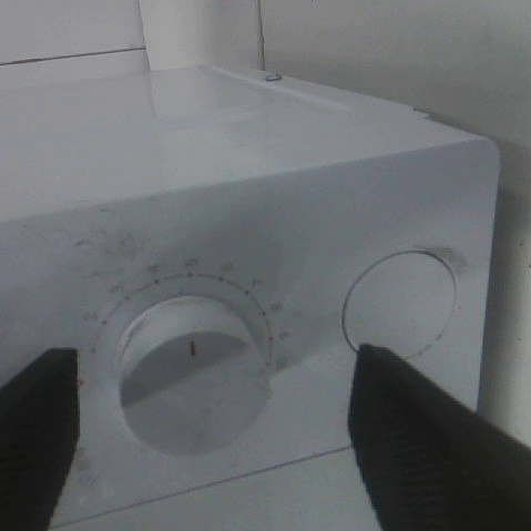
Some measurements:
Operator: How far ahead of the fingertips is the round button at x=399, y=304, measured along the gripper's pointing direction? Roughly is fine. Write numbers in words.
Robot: thirty-eight millimetres
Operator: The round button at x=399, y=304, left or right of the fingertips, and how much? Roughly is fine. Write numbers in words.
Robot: fifty-four millimetres right
